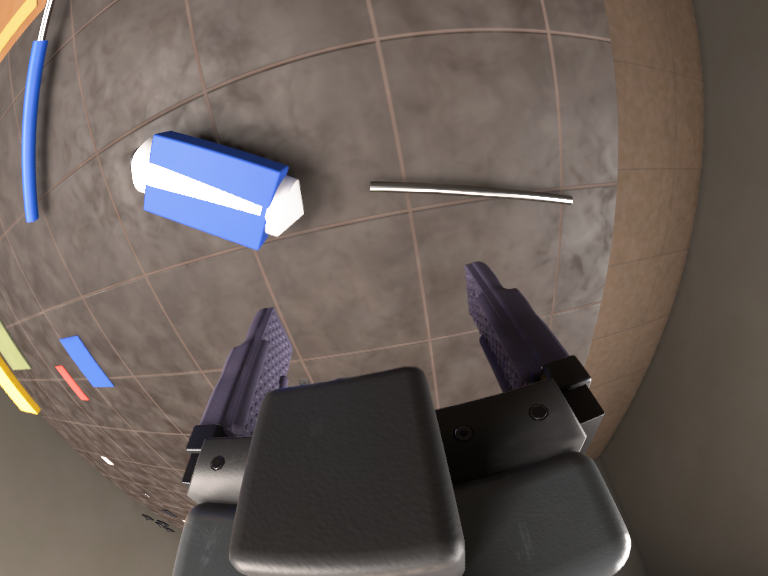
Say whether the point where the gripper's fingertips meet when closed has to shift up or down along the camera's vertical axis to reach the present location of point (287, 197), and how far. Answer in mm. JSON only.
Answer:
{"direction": "up", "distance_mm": 81}

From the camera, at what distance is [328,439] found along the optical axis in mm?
44

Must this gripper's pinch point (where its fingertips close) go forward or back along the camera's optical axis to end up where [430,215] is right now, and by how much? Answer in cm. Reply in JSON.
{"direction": "forward", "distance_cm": 13.7}

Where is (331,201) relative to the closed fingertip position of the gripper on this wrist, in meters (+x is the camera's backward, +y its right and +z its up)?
(-0.127, -0.043, 0.090)

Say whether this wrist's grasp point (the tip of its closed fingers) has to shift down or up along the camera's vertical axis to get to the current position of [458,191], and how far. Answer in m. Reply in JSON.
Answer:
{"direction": "up", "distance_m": 0.096}

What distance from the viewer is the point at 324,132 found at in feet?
0.826

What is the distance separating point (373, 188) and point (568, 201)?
19.6 centimetres

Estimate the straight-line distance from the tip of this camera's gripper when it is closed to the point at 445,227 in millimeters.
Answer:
172

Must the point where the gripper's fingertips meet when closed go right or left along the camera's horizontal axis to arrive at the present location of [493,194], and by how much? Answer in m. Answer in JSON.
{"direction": "right", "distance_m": 0.105}

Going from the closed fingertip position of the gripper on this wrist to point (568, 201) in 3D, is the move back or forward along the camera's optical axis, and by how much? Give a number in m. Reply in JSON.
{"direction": "forward", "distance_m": 0.121}

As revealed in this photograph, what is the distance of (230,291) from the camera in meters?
0.330

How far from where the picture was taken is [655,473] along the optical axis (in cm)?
143.2

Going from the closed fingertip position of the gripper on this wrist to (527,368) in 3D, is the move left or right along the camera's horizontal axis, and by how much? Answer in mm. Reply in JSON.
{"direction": "right", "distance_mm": 48}

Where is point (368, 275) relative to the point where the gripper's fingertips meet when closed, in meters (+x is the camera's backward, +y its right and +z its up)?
(-0.168, -0.010, 0.023)

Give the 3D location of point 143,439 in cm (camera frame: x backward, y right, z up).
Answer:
(-51.4, -53.5, -33.7)

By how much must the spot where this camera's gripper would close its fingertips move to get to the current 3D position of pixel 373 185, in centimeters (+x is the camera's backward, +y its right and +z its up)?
(-11.2, -0.4, 10.0)

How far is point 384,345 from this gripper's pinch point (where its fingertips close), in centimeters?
22.5

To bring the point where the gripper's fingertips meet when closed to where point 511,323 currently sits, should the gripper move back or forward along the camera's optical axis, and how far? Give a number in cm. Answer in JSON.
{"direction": "back", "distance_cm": 5.3}
